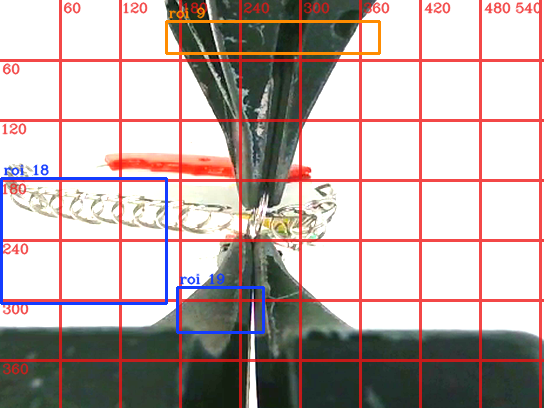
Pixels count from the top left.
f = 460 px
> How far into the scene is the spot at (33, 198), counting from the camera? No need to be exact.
The spot at (33, 198) is at a depth of 24 centimeters.
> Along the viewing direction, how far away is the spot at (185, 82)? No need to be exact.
The distance between the lens and the spot at (185, 82) is 27 centimeters.
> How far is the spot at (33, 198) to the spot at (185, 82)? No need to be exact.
The estimated distance from the spot at (185, 82) to the spot at (33, 198) is 11 centimeters.
